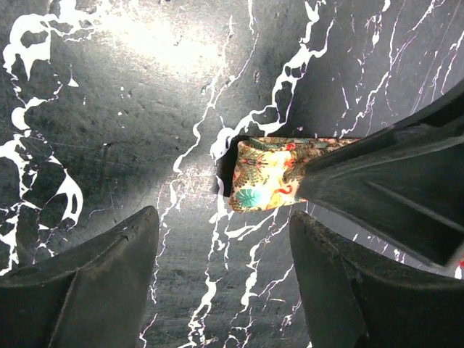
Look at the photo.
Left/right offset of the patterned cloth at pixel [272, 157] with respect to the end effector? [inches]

right 1.1 in

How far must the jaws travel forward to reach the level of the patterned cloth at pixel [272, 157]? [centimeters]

3.9 cm

